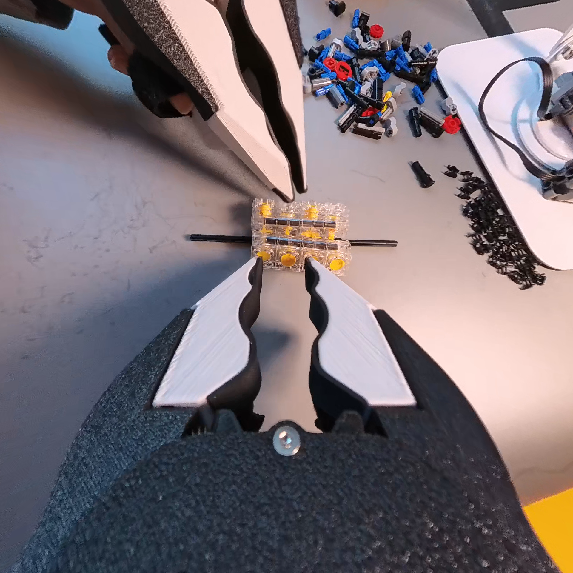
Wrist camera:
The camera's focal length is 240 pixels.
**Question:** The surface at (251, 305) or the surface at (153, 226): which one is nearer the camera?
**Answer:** The surface at (251, 305)

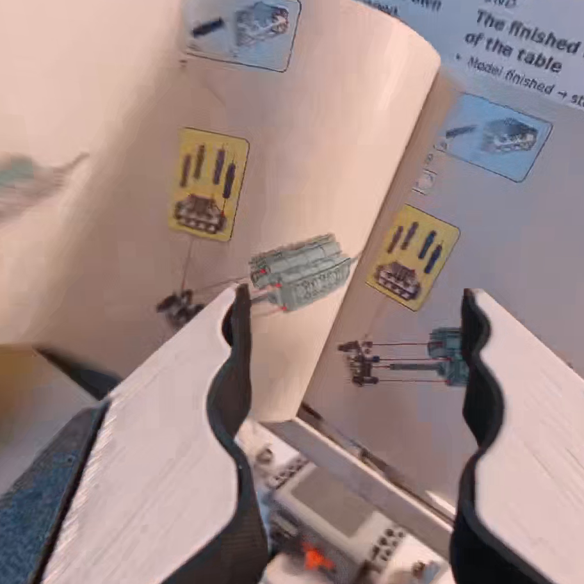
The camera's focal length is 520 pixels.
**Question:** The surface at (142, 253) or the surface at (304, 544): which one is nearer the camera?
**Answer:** The surface at (142, 253)

